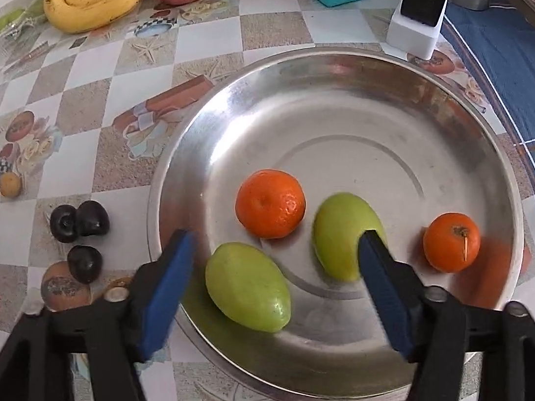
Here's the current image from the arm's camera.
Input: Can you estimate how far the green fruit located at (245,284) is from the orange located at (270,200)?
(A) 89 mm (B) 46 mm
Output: (B)
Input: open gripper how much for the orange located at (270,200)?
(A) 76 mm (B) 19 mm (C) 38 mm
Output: (C)
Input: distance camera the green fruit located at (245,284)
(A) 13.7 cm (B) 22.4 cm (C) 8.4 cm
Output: (A)
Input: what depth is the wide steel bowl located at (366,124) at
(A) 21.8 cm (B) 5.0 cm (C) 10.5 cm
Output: (A)
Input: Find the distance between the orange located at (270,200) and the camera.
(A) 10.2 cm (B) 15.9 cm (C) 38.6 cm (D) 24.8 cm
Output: (B)
